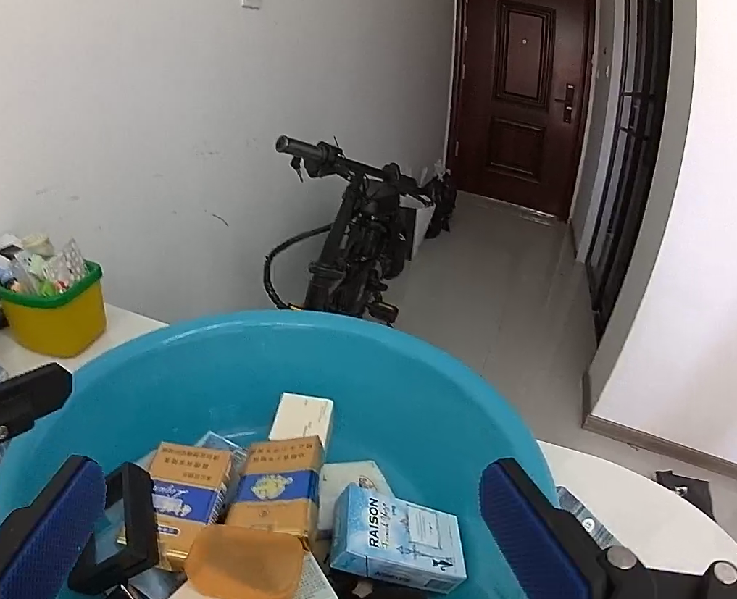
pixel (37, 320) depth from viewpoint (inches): 16
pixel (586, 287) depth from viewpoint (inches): 104
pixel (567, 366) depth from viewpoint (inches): 74
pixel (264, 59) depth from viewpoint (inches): 48
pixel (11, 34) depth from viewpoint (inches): 19
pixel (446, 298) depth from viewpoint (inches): 90
